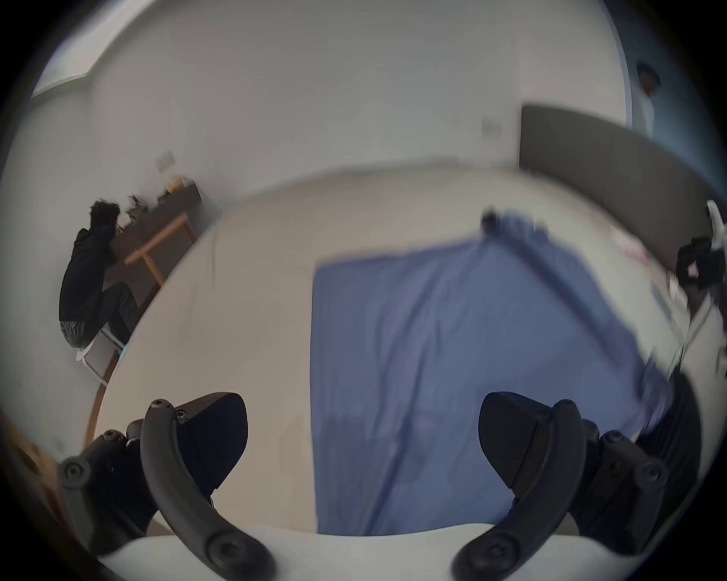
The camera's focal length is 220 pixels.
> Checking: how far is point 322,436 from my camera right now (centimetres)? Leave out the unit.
23.2
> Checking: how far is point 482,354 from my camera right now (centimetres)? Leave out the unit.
28.0
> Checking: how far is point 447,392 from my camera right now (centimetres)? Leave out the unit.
25.1
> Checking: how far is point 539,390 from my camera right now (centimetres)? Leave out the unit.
21.9
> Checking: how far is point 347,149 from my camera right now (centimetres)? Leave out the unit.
109.1
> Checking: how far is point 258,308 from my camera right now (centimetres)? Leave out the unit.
41.8
